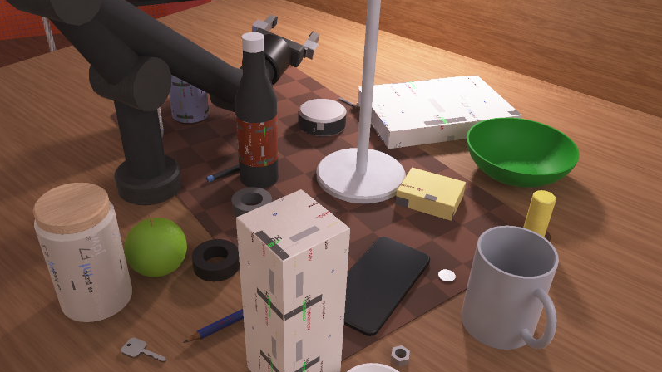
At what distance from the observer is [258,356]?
0.60m

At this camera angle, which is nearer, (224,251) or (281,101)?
(224,251)

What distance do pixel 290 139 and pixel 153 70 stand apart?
0.31m

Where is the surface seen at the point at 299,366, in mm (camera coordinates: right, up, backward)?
(-30, -173, -568)

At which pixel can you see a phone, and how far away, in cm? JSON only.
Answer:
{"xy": [380, 283], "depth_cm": 73.7}

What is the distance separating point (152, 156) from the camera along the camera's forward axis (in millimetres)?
839

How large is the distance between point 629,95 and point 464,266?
62.0 cm

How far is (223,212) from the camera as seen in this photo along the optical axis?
0.85m

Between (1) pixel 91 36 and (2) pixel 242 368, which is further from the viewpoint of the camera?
(1) pixel 91 36

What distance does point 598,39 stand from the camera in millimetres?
1147

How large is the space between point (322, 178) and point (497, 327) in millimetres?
362

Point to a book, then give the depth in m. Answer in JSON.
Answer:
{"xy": [433, 110], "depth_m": 1.058}

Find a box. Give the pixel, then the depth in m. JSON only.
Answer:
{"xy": [293, 293], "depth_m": 0.504}

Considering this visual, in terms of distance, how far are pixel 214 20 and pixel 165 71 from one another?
74.3 centimetres

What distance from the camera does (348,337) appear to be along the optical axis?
26.65 inches

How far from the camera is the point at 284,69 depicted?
1039 mm

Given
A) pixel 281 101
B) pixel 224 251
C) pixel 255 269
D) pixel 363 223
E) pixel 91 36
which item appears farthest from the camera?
pixel 281 101

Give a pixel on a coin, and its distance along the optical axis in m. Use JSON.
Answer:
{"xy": [447, 276], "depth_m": 0.761}

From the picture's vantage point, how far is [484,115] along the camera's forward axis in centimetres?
104.6

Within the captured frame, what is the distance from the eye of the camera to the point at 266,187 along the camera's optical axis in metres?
0.91

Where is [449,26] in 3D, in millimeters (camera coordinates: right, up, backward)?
(266, 358, -1338)
